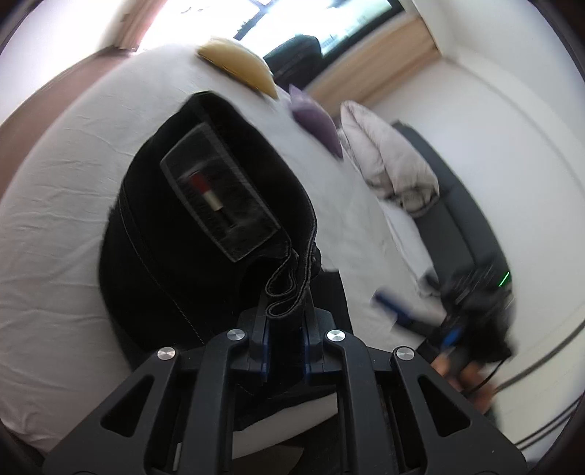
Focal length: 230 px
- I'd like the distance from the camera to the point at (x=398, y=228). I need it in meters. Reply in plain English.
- The point at (x=398, y=228) is at a depth of 1.4 m.
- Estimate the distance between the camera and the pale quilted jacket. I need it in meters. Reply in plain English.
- Relative to the camera, the pale quilted jacket sits at a depth of 1.4 m.
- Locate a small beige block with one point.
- This photo doesn't show any small beige block.
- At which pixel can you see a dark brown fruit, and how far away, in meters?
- I'd need a view that shows the dark brown fruit, and this one doesn't.
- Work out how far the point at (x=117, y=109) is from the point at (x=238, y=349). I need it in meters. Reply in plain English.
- The direct distance between the point at (x=117, y=109) and the point at (x=238, y=349) works out to 0.5 m.
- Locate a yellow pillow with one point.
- (x=238, y=68)
